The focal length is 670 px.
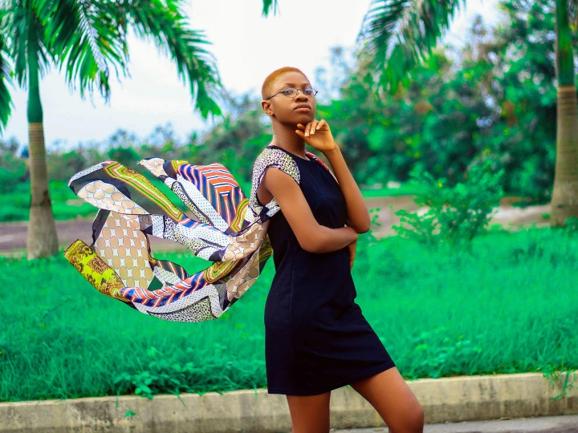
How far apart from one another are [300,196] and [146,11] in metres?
7.46

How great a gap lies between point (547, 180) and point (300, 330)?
51.2 ft

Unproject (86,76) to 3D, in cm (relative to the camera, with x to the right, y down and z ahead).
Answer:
(-260, -179, 855)

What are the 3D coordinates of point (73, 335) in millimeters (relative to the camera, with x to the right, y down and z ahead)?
(-1518, 839, 4701)

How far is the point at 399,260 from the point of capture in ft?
24.6

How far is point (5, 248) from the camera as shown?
1444 cm

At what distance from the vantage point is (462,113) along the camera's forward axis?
76.5 ft

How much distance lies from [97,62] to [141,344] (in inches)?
205

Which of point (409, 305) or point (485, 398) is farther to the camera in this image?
point (409, 305)

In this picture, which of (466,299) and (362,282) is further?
(362,282)

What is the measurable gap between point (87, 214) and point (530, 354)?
1894cm

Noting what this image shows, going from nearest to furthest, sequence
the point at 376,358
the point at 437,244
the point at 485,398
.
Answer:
the point at 376,358 → the point at 485,398 → the point at 437,244

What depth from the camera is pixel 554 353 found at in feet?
14.0

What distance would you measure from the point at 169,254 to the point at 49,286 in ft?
10.8

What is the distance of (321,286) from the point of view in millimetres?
2390

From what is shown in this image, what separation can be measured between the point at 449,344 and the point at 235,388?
1.47 metres

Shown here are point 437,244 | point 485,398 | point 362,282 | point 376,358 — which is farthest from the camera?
point 437,244

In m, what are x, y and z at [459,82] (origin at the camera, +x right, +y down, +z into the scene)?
(5.96, -4.70, 23.29)

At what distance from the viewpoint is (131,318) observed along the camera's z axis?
5.45 metres

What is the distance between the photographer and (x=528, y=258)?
739 centimetres

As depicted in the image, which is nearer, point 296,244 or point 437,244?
point 296,244

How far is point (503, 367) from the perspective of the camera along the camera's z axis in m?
4.19

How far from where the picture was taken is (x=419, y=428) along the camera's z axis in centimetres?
232
